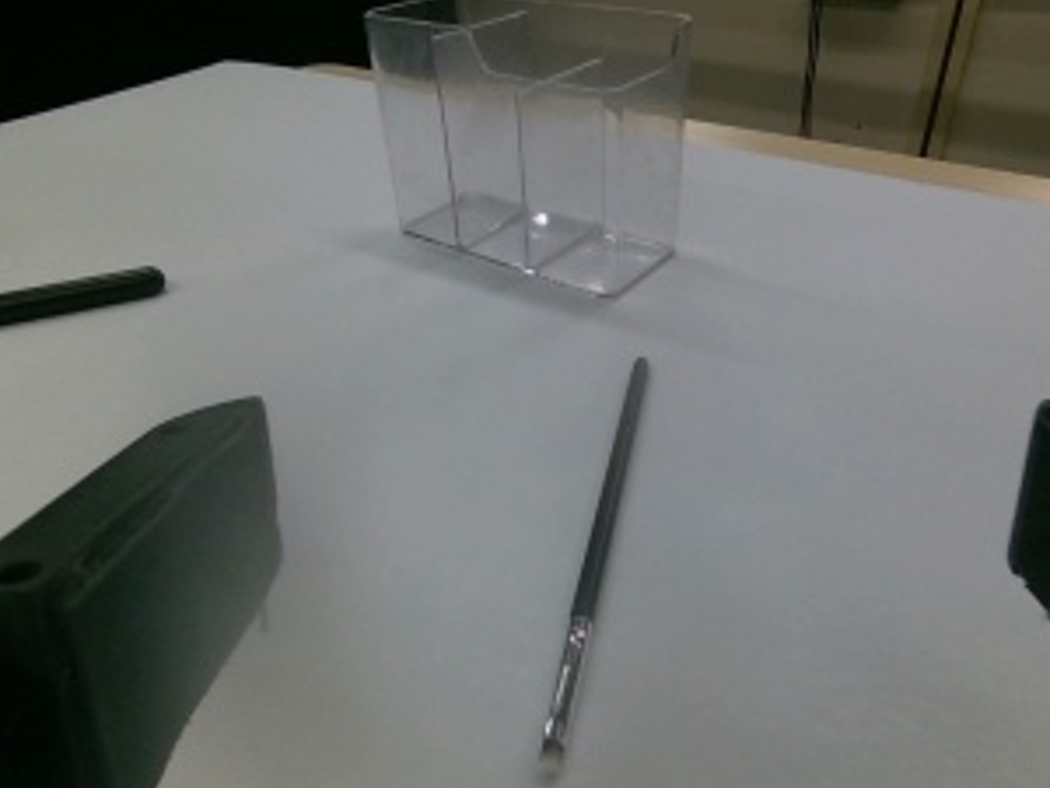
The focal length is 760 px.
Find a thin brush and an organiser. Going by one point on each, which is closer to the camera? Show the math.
Thin brush: at (596, 548), depth: about 20.2 cm
Organiser: at (533, 141), depth: about 29.1 cm
Depths: 20.2 < 29.1
Answer: thin brush
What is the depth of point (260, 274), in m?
0.341
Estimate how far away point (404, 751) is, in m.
0.161
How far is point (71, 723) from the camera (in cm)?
5.6
